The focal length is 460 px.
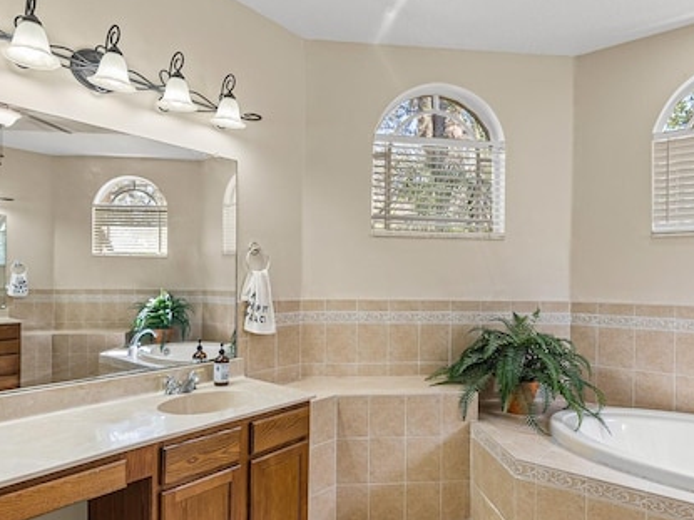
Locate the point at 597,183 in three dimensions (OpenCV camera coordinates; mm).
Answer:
(1543, -467, 2853)

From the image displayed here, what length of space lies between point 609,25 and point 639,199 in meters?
0.99

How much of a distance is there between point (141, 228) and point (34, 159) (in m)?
0.46

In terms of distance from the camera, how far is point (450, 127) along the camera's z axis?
299 centimetres

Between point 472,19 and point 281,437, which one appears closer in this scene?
point 281,437

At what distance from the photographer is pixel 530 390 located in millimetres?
2428

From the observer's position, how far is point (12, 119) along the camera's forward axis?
5.37ft

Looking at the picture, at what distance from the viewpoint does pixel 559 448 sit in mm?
2051

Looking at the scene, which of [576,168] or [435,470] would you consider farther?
[576,168]

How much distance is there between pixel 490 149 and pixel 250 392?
211 centimetres

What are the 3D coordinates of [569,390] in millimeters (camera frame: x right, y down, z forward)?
(1134, 670, 2308)

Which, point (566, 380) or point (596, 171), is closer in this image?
point (566, 380)

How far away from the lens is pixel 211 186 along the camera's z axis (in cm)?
225

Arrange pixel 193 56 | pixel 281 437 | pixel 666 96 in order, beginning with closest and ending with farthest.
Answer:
pixel 281 437
pixel 193 56
pixel 666 96

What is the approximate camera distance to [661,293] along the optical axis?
261 cm

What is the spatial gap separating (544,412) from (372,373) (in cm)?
99

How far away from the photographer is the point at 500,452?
2.12m

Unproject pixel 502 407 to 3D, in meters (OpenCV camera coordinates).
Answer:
(0.87, 0.83, 2.52)

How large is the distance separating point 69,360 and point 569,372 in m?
2.38

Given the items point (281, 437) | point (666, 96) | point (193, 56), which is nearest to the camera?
point (281, 437)

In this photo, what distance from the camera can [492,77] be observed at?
2.94 metres

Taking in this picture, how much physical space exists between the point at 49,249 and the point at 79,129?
1.62 ft

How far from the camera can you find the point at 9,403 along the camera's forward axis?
1564 millimetres
